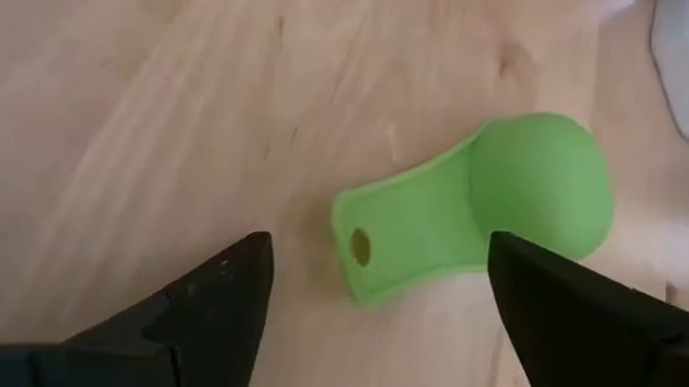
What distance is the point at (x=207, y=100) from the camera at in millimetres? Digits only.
102
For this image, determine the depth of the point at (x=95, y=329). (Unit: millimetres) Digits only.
63
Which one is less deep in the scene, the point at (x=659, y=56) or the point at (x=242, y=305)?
point at (x=242, y=305)
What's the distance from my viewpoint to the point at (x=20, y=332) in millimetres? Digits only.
75
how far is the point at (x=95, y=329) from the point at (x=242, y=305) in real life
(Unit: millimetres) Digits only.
30
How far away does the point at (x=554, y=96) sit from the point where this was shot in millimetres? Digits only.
207
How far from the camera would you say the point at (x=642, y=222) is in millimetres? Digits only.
247
